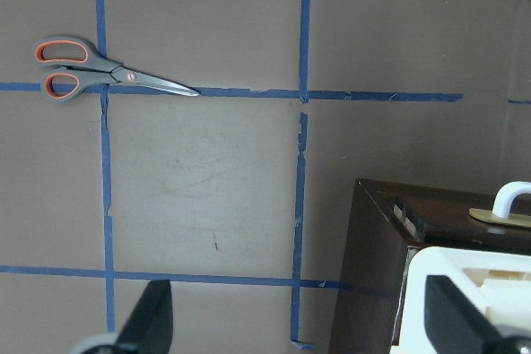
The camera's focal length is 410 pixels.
Which way must you shift to be aligned with the white bar handle located at (510,190): left or right? Use a full sentence.
The side of the gripper that the white bar handle located at (510,190) is on is the right.
Tell me the along-axis distance from the gripper's tips to the white bar handle located at (510,190). Use a full sentence.
The fingertips would draw even with the white bar handle located at (510,190) after a forward move of 7 inches.
